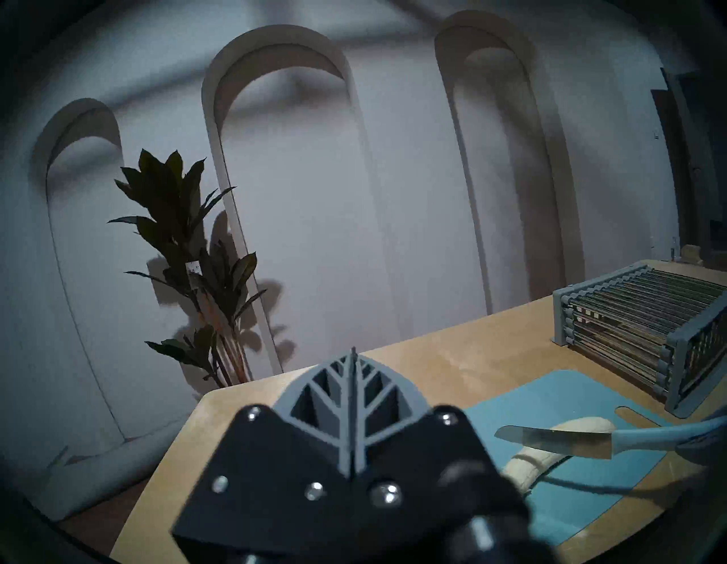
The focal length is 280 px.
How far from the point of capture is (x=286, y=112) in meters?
1.505

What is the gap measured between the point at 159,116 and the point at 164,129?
82mm

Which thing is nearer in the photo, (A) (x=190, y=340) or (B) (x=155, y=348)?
(B) (x=155, y=348)

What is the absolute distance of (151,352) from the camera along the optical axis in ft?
5.142

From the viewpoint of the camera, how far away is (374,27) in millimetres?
1330

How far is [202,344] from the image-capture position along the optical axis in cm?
113.1

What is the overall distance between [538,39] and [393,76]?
1163 mm

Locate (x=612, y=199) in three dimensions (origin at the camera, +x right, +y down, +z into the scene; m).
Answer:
(1.834, -0.582, 1.666)

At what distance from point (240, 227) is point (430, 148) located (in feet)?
3.796

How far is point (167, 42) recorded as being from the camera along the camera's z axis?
1178 millimetres

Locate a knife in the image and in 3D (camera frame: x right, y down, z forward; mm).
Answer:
[551, 441], at (146, 121, 180)

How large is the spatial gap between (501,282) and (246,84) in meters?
2.029

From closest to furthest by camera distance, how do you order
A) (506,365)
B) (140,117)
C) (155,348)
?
(506,365), (155,348), (140,117)

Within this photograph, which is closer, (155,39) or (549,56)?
(155,39)

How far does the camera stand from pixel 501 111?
1.675 meters

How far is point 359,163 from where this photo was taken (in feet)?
5.213

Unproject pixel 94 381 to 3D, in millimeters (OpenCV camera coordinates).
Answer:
(-1779, 686, 1532)

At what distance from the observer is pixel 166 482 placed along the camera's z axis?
293 mm
